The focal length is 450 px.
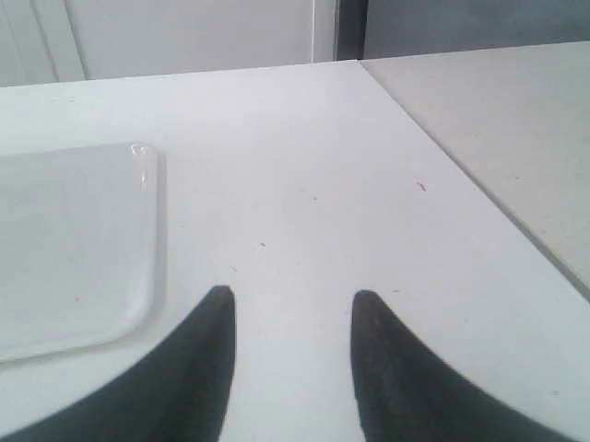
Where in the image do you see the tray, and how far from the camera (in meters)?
(64, 238), 0.376 meters

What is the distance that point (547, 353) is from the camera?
10.50 inches

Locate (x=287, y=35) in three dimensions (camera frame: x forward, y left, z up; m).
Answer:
(0.818, 0.013, 0.301)

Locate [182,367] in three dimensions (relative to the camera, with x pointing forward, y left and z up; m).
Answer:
(0.079, 0.019, -0.028)

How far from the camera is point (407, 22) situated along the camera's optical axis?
2.778ft

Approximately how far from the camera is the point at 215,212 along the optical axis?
1.346ft

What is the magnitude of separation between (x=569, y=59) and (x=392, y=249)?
1.868ft

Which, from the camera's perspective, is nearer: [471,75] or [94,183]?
[94,183]

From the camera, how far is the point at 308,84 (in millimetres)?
666

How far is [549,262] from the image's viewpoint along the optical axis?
333 millimetres

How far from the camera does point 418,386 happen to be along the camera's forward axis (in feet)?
0.246

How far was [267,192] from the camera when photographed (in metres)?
0.433

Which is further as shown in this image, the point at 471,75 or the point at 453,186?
the point at 471,75

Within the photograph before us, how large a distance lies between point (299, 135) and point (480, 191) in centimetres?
21.1

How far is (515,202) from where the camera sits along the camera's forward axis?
1.312 ft

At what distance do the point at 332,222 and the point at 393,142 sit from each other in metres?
0.164

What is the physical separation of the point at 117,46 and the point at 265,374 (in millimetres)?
681

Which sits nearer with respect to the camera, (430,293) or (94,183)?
(430,293)
